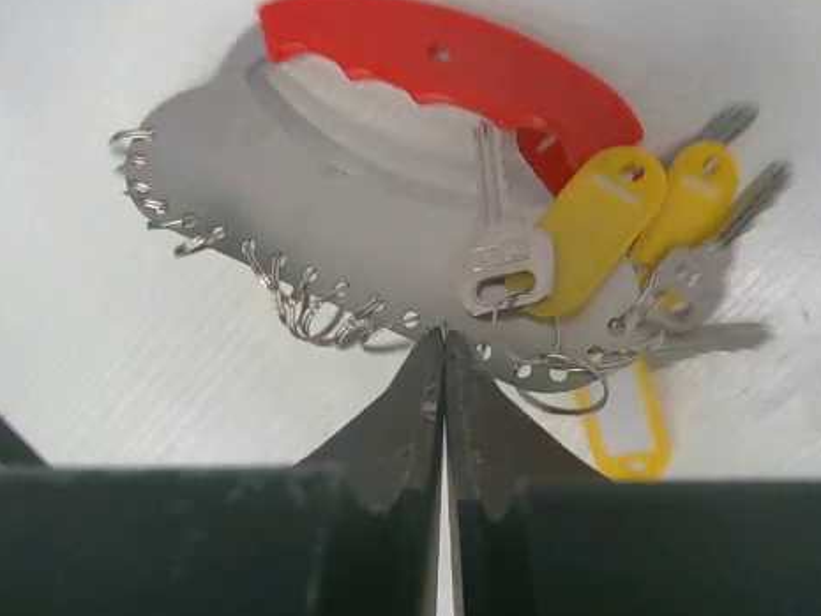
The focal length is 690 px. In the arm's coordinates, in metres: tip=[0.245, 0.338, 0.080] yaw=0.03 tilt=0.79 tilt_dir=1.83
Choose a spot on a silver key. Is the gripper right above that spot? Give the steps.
Silver key: pixel (502, 253)
Going straight down, the gripper lands at: (491, 303)
Gap right in the image: about 0.012 m
Gap up in the image: about 0.021 m
Image right, in the arm's axes = (cos(yaw), sin(yaw)) = (cos(0.03), sin(0.03)) = (1.000, 0.030)
Image up, in the arm's axes = (-sin(yaw), cos(yaw)) = (-0.030, 1.000)
Move = gap right * image right + gap up * image up = 0.012 * (1.000, 0.030) + 0.021 * (-0.030, 1.000) = (0.011, 0.021) m
Goal = tip + move = (0.245, 0.338) + (0.011, 0.021) = (0.256, 0.359) m
Length of the move = sqrt(0.011^2 + 0.021^2) = 0.024 m
Lined up (within 0.02 m)? 0.024 >= 0.02, so no
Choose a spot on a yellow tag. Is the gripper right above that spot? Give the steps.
Yellow tag: pixel (625, 420)
Going straight down, the gripper lands at: (491, 303)
Gap right in the image: about 0.041 m
Gap up in the image: about -0.034 m
Image right, in the arm's axes = (cos(yaw), sin(yaw)) = (cos(0.03), sin(0.03)) = (1.000, 0.030)
Image up, in the arm's axes = (-sin(yaw), cos(yaw)) = (-0.030, 1.000)
Move = gap right * image right + gap up * image up = 0.041 * (1.000, 0.030) + (-0.034) * (-0.030, 1.000) = (0.042, -0.033) m
Goal = tip + move = (0.245, 0.338) + (0.042, -0.033) = (0.287, 0.305) m
Length of the move = sqrt(0.042^2 + (-0.033)^2) = 0.053 m
Lined up (within 0.02 m)? 0.053 >= 0.02, so no
